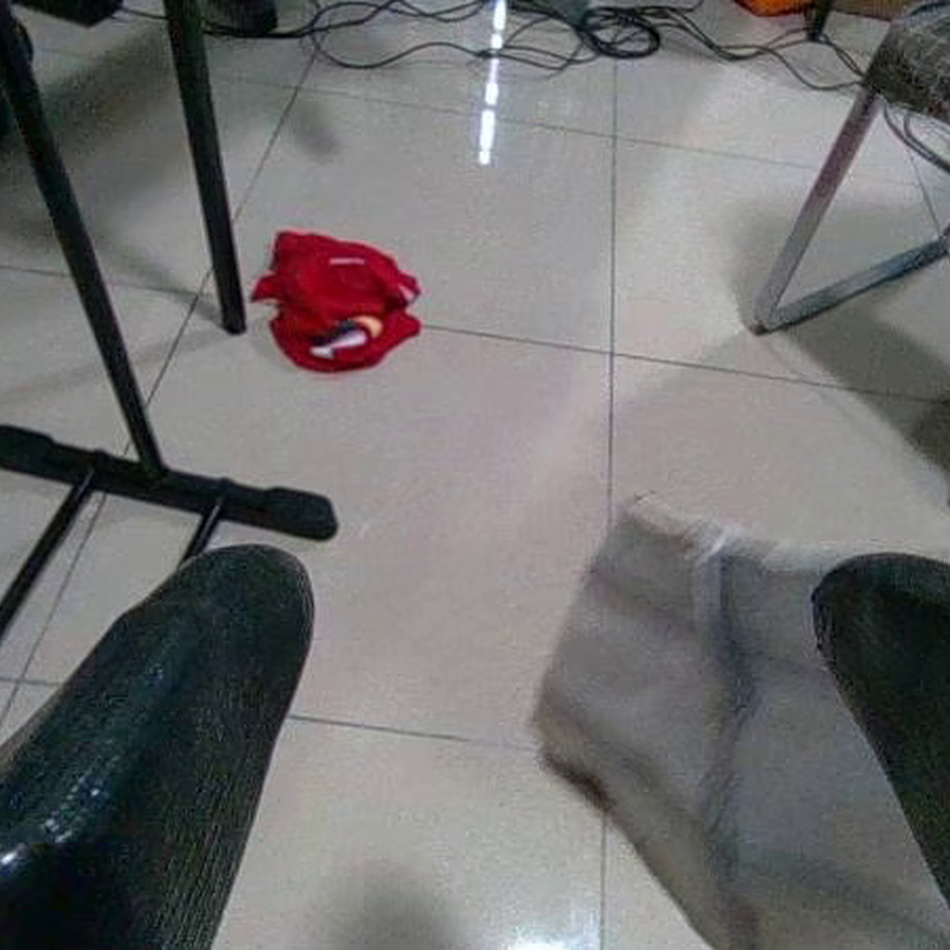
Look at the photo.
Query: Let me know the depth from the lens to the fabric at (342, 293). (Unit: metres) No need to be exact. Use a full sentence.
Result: The range from the camera to the fabric at (342, 293) is 1.08 m.
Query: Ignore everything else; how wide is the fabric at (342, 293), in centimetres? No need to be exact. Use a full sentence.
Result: To fit around the fabric at (342, 293), the fingers should spread 22 cm.
